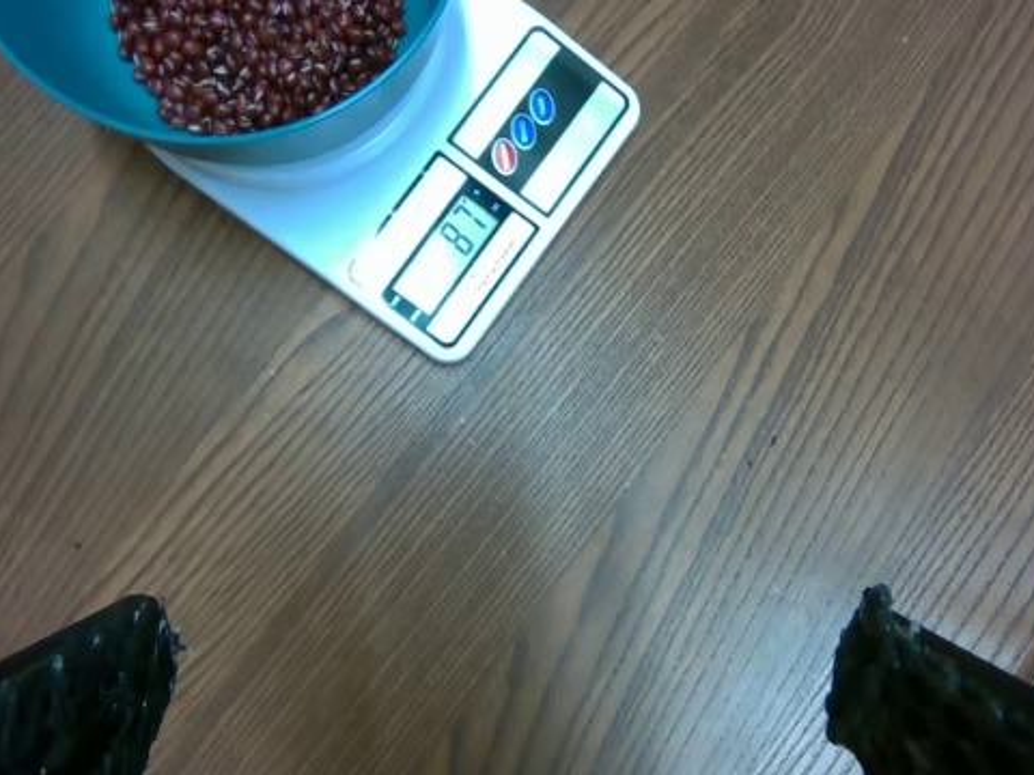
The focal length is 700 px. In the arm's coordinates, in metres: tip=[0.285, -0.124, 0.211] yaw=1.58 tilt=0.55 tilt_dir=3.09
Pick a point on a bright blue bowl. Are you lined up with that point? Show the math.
Bright blue bowl: at (54, 35)
Going straight down, the gripper lands at: (493, 511)
Offset right in the image ≈ -0.156 m
Offset up in the image ≈ 0.169 m
Image right, in the arm's axes = (cos(yaw), sin(yaw)) = (cos(1.58), sin(1.58)) = (-0.009, 1.000)
Image up, in the arm's axes = (-sin(yaw), cos(yaw)) = (-1.000, -0.009)
Move = offset right · image right + offset up · image up = -0.156 · (-0.009, 1.000) + 0.169 · (-1.000, -0.009) = (-0.168, -0.158) m
Target = tip + move = (0.285, -0.124) + (-0.168, -0.158) = (0.117, -0.282) m
Distance to move = √((-0.168)² + (-0.158)²) = 0.231 m
Lined up (within 0.02 m)? 0.231 ≥ 0.02, so no
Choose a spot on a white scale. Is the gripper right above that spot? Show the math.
White scale: at (418, 216)
Going straight down, the gripper lands at: (493, 511)
Offset right in the image ≈ -0.034 m
Offset up in the image ≈ 0.127 m
Image right, in the arm's axes = (cos(yaw), sin(yaw)) = (cos(1.58), sin(1.58)) = (-0.009, 1.000)
Image up, in the arm's axes = (-sin(yaw), cos(yaw)) = (-1.000, -0.009)
Move = offset right · image right + offset up · image up = -0.034 · (-0.009, 1.000) + 0.127 · (-1.000, -0.009) = (-0.127, -0.035) m
Target = tip + move = (0.285, -0.124) + (-0.127, -0.035) = (0.158, -0.159) m
Distance to move = √((-0.127)² + (-0.035)²) = 0.132 m
Lined up (within 0.02 m)? 0.132 ≥ 0.02, so no
